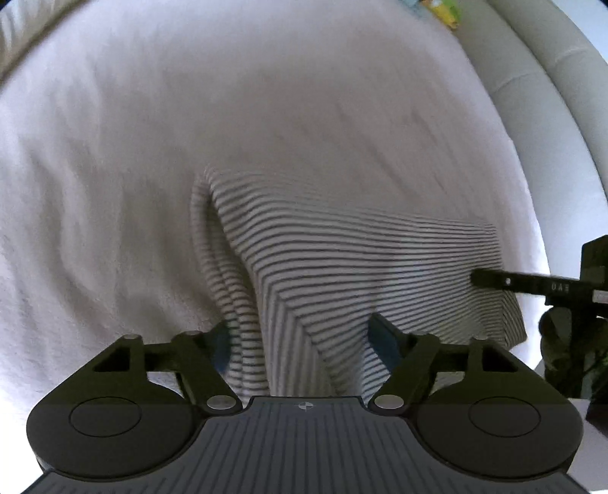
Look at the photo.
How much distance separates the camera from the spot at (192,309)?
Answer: 5.6 inches
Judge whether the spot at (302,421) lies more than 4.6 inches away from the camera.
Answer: Nope
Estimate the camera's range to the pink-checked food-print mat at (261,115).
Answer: Pink-checked food-print mat not found
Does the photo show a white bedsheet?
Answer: Yep
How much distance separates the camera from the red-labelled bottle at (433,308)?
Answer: No red-labelled bottle in view
